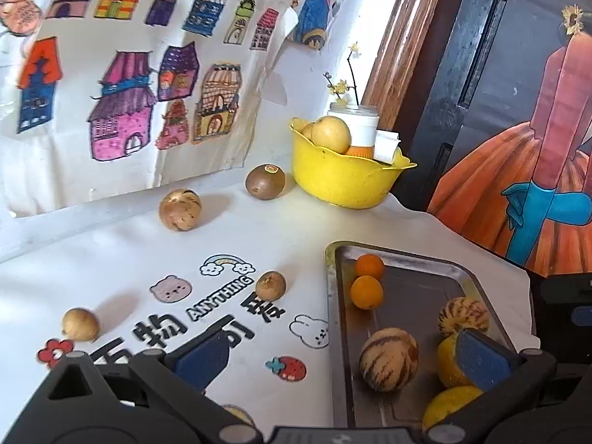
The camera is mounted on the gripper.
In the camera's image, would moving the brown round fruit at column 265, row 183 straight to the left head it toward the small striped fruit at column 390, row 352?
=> no
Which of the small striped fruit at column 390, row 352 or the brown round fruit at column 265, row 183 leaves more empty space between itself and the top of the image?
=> the small striped fruit
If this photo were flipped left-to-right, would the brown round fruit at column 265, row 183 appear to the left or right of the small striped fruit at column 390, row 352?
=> right
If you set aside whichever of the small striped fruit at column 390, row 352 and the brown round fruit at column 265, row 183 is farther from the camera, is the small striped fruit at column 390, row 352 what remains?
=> yes
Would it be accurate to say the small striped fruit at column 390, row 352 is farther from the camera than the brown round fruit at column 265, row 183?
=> no
